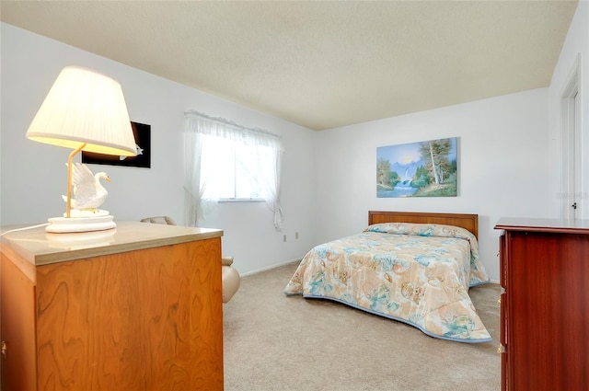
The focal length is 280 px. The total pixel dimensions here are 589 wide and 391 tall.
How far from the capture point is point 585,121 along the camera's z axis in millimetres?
1823

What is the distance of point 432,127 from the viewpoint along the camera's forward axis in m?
4.00

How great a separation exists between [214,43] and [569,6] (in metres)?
2.53

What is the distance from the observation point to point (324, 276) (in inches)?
114

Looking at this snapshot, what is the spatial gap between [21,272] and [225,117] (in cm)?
312

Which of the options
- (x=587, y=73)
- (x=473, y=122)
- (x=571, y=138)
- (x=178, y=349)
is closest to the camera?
(x=178, y=349)

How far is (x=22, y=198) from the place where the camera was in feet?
6.93

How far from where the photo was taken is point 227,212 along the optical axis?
3.61m

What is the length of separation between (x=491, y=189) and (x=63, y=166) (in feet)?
15.1

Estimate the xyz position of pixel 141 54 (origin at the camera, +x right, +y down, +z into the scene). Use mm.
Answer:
(-1351, -1241, 2469)

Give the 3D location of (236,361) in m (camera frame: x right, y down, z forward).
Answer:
(-0.38, 1.10, 1.86)

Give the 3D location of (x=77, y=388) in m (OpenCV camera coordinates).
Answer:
(-0.56, 0.50, 0.72)

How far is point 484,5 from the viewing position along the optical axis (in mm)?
1862

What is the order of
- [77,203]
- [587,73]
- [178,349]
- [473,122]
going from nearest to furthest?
[178,349] < [77,203] < [587,73] < [473,122]

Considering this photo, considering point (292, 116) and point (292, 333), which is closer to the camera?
point (292, 333)

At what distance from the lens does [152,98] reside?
9.41ft

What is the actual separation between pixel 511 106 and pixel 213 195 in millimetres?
3807

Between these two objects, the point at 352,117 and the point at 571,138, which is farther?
the point at 352,117

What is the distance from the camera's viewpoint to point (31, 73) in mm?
2146

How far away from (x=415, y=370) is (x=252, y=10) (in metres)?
2.59

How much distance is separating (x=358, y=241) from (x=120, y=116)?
108 inches

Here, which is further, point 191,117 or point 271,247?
point 271,247

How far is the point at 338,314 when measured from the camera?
2.60 m
